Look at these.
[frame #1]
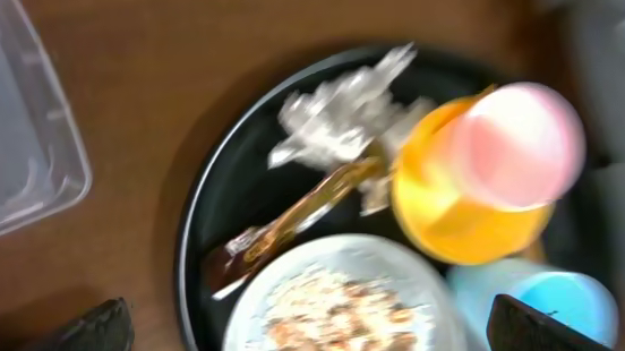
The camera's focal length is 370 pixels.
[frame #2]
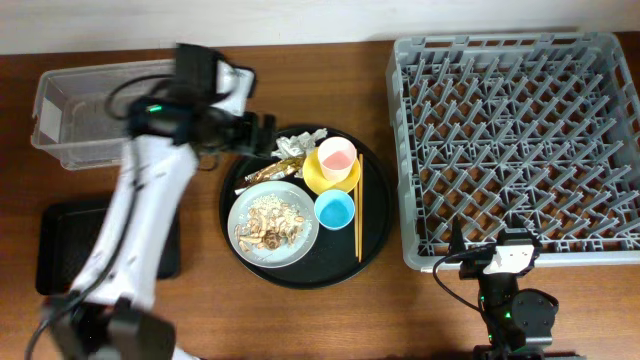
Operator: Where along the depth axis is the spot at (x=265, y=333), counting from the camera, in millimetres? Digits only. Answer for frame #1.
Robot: 285
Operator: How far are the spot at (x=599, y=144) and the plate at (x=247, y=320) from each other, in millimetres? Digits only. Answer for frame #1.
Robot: 344
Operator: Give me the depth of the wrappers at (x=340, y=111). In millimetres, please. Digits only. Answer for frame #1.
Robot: 294
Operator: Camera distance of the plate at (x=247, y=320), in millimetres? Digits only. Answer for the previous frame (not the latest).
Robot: 280
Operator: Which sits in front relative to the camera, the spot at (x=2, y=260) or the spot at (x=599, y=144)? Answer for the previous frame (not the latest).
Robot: spot at (x=2, y=260)
